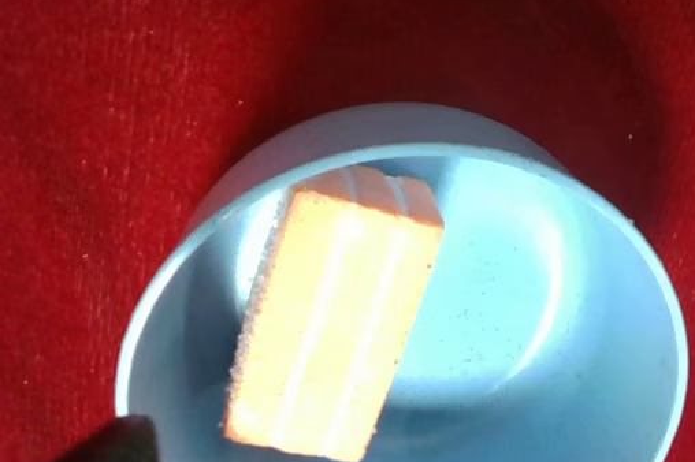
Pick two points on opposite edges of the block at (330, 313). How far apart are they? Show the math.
Actual size ≈ 6.9 cm
Edge pixels: (285, 451), (378, 171)
Size in the image = √((378 - 285)² + (451 - 171)²) = 295 px
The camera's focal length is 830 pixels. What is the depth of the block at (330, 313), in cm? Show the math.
Distance = focal length · actual size / size in the image = 830 · 6.9 / 295 = 19.4 cm
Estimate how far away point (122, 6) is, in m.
0.180
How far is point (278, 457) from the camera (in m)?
0.208
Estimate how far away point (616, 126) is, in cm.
21.0
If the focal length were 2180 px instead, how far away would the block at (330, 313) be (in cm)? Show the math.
Distance = focal length · actual size / size in the image = 2180 · 6.9 / 295 = 51.0 cm
